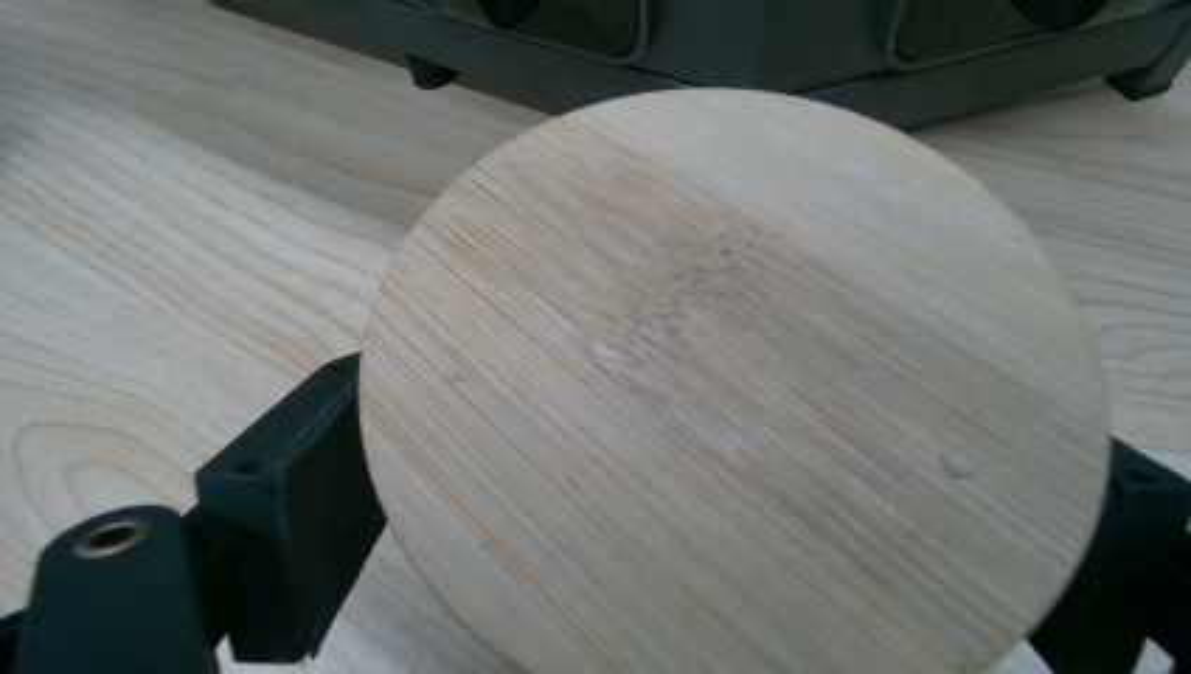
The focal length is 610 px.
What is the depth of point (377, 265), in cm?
17.7
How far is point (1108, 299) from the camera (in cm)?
15.3
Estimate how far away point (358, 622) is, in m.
0.127
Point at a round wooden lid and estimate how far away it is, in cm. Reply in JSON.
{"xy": [734, 408], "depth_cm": 5.2}
